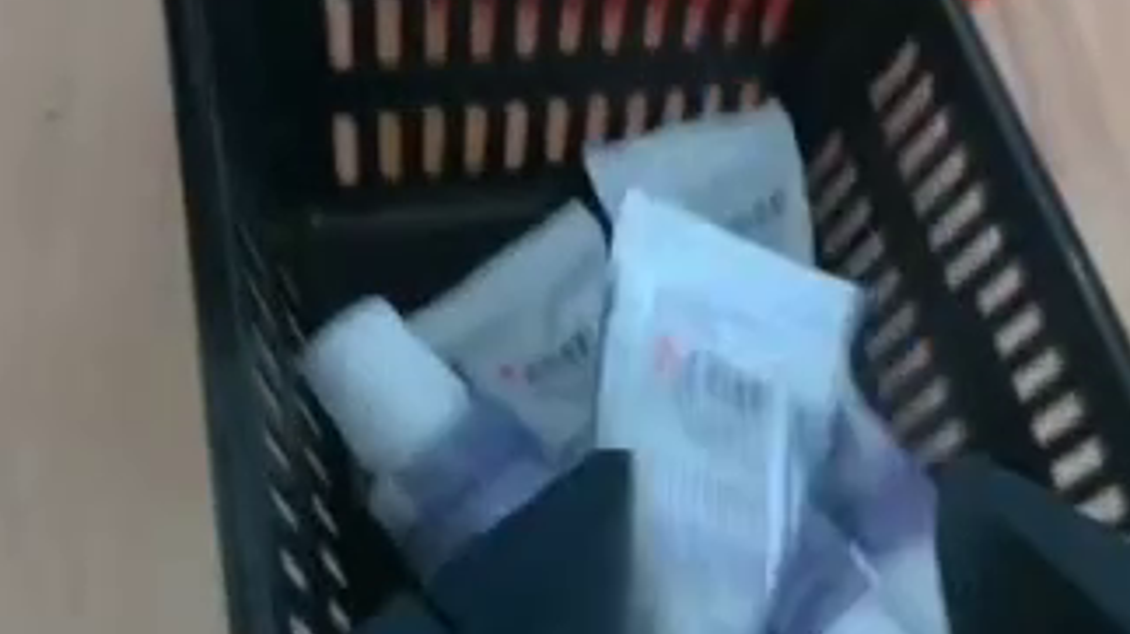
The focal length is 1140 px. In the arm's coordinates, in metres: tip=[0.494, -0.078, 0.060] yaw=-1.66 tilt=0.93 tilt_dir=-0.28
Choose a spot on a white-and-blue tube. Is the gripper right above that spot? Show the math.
White-and-blue tube: at (718, 506)
Where the gripper would land: (704, 617)
Gap right in the picture ≈ 0.001 m
Gap up in the picture ≈ 0.014 m
Picture right, in the arm's axes = (cos(yaw), sin(yaw)) = (cos(-1.66), sin(-1.66)) = (-0.089, -0.996)
Picture up, in the arm's axes = (-sin(yaw), cos(yaw)) = (0.996, -0.089)
Move = gap right · picture right + gap up · picture up = 0.001 · (-0.089, -0.996) + 0.014 · (0.996, -0.089) = (0.014, -0.002) m
New position = tip + move = (0.494, -0.078) + (0.014, -0.002) = (0.508, -0.080) m
Distance to move = √(0.014² + (-0.002)²) = 0.014 m
Lined up (within 0.02 m)? 0.014 < 0.02, so yes
